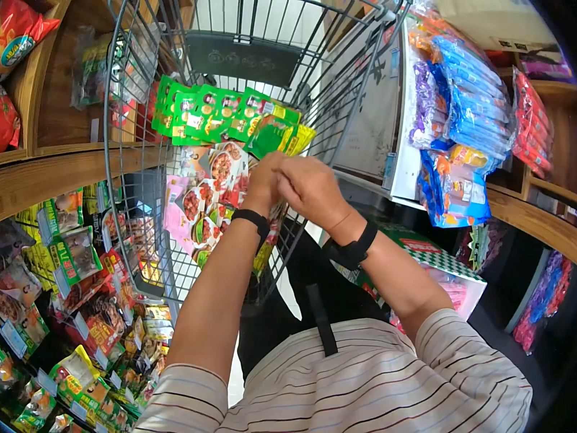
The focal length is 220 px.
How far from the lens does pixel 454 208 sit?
0.439 m

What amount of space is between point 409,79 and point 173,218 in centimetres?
73.7

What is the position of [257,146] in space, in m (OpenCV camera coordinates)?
(-0.082, -0.191, 0.581)

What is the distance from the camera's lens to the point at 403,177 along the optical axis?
478mm

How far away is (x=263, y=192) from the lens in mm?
423

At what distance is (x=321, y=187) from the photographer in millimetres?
312

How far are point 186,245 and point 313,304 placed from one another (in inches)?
16.65

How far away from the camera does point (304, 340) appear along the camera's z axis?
37.5 cm

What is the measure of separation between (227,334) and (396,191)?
43.8 centimetres

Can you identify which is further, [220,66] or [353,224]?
[220,66]

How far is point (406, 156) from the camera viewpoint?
18.32 inches

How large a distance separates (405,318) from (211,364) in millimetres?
291

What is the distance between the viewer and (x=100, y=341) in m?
0.463

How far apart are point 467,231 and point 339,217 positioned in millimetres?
782

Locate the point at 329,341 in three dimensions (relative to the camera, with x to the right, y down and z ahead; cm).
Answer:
(7.5, 21.3, 33.4)

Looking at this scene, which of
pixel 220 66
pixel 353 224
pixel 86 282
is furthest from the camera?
pixel 86 282

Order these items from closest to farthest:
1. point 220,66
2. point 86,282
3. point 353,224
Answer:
point 353,224, point 220,66, point 86,282

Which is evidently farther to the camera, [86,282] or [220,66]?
[86,282]

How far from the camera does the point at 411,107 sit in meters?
0.416

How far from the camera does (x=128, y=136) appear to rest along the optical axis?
0.503 metres

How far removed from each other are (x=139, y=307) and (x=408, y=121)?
151.5 centimetres

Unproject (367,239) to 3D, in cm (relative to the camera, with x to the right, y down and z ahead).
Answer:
(12.3, 3.5, 32.7)
